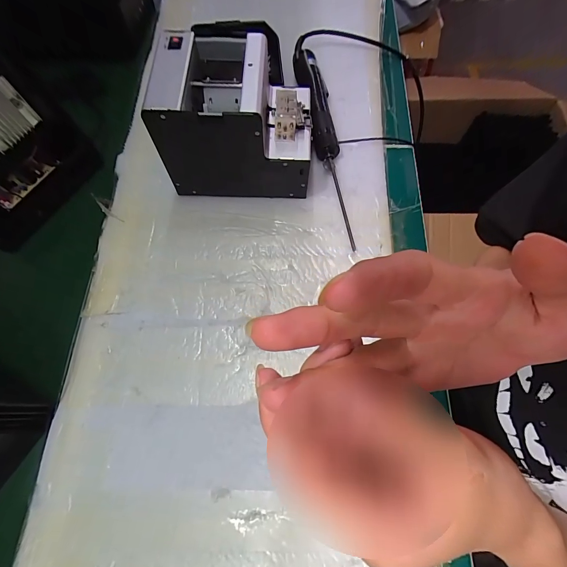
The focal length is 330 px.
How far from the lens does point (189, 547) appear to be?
1.017 ft

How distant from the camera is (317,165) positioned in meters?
0.472

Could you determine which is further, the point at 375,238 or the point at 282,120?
the point at 375,238

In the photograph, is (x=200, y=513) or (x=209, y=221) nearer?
(x=200, y=513)

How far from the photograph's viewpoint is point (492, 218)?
333mm

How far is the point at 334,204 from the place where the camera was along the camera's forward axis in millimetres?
449

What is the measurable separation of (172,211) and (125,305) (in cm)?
14.1

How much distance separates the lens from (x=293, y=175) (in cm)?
41.3

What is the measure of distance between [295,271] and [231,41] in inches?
10.94

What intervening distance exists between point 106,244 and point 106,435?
233 mm

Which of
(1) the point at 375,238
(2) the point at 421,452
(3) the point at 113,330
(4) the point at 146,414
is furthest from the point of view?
(1) the point at 375,238

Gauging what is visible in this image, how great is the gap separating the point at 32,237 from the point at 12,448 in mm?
270

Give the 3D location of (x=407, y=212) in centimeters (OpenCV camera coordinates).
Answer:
(17.4, -10.0, 45.6)

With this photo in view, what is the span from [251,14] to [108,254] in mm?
752

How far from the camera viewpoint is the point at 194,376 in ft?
1.212

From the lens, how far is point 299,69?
53.1cm

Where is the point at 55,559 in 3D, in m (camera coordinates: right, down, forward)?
(-0.214, 0.259, 0.305)

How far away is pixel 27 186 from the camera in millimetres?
472

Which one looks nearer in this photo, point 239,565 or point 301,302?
point 239,565

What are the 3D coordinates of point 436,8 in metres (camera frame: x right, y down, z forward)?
(0.467, -0.842, 0.996)

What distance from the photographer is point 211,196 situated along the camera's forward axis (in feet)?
1.493

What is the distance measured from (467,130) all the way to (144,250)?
107.2 cm

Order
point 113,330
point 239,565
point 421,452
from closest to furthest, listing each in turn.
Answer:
point 421,452 < point 239,565 < point 113,330
